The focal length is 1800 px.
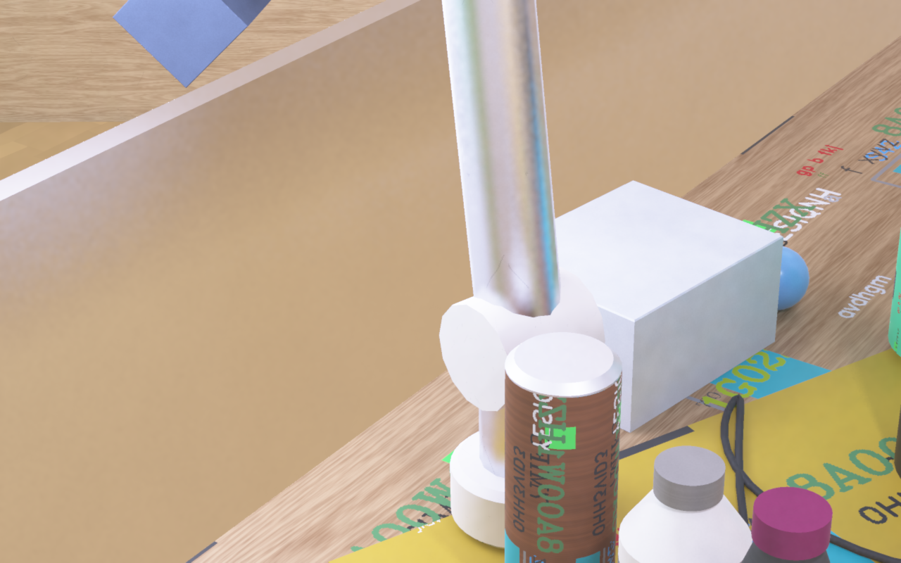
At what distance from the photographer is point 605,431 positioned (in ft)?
2.654

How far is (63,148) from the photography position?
3.321 metres

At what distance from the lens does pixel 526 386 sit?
0.798 m

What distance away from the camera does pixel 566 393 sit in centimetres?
79.2

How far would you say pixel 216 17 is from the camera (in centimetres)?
101.4

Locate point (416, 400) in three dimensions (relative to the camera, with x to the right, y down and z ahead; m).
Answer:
(-0.020, 0.069, 1.035)

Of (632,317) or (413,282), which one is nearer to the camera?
(632,317)

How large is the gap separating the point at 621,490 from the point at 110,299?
0.346 meters

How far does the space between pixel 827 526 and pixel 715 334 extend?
35.6 cm

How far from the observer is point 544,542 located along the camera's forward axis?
0.831 meters

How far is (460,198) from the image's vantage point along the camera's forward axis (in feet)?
4.579

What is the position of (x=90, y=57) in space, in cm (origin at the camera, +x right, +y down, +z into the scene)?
(-67.4, -42.0, 336.7)

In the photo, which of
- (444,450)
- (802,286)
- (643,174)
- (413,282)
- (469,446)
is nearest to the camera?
(469,446)

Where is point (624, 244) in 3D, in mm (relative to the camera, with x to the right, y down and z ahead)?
(101, -21, 1045)

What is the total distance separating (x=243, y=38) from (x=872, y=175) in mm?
2195

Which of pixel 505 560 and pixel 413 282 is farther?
pixel 413 282

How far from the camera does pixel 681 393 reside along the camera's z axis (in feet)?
3.371

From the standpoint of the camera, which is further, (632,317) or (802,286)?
(802,286)

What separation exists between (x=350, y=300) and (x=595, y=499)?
514mm

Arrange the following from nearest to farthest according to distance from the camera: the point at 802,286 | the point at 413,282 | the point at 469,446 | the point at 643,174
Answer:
the point at 469,446 < the point at 802,286 < the point at 413,282 < the point at 643,174

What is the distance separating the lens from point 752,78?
1.785m

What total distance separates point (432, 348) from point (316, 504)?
48.4 cm

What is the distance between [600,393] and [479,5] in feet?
0.593
